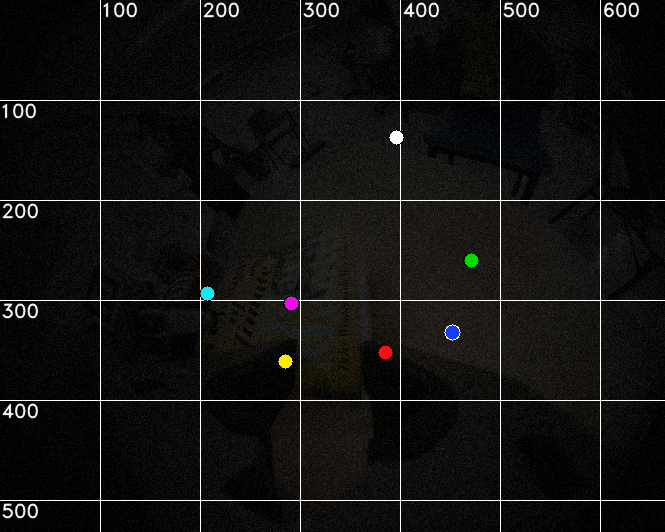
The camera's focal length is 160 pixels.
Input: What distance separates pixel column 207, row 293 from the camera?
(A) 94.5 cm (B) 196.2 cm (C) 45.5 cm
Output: A
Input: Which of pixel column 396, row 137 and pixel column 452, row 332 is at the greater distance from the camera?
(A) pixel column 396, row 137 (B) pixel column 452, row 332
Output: A
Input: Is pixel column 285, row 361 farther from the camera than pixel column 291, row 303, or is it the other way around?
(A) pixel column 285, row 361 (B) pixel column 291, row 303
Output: B
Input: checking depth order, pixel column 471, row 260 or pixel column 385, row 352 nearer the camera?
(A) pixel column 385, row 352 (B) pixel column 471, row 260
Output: A
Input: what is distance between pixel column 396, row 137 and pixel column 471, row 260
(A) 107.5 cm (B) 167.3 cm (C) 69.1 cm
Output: B
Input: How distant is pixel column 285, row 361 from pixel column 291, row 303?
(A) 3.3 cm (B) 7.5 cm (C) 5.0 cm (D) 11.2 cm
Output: C
